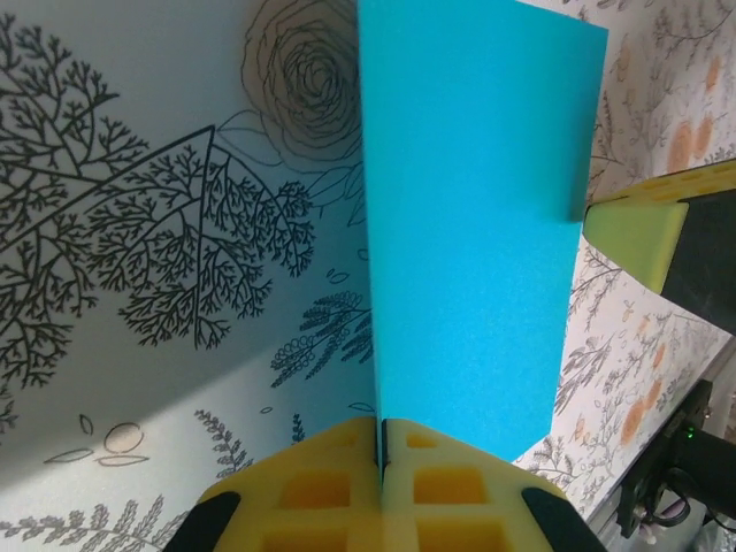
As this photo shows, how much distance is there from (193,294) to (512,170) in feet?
0.368

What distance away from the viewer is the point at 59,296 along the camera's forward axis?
8.1cm

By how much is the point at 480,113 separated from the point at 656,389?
1.112 feet

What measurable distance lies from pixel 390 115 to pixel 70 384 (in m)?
0.094

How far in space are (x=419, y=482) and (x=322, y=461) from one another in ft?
0.051

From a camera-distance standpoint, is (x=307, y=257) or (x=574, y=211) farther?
(x=574, y=211)

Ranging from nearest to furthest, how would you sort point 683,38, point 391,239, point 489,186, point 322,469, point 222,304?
point 322,469 → point 222,304 → point 391,239 → point 489,186 → point 683,38

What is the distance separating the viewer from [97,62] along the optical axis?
76mm

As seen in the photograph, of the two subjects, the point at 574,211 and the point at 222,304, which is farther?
the point at 574,211

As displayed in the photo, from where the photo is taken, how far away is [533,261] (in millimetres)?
178

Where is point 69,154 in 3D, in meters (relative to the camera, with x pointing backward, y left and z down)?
(-0.077, 0.052, -0.021)

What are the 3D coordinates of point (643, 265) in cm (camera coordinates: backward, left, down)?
(-16.6, -10.1, -0.4)

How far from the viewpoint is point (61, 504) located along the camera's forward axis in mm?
90

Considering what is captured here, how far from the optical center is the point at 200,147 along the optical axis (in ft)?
0.296

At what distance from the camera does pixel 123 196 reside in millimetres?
83

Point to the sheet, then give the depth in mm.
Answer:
[472, 207], 145 mm

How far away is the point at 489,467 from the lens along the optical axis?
69 millimetres

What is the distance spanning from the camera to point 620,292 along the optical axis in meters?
0.261
